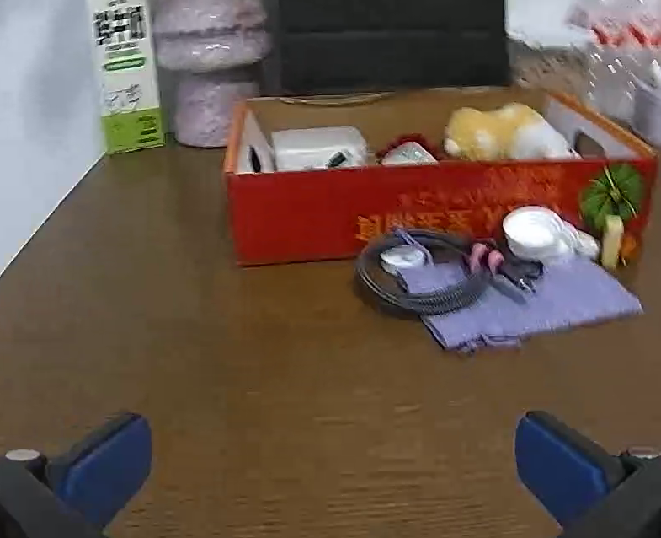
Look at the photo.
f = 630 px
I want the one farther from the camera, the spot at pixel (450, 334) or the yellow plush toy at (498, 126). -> the yellow plush toy at (498, 126)
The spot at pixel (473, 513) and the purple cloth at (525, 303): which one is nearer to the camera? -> the spot at pixel (473, 513)
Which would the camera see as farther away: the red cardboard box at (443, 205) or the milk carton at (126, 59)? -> the milk carton
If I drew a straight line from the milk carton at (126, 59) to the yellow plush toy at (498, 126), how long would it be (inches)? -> roughly 16.5 inches
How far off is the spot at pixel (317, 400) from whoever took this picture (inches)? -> roughly 12.7 inches
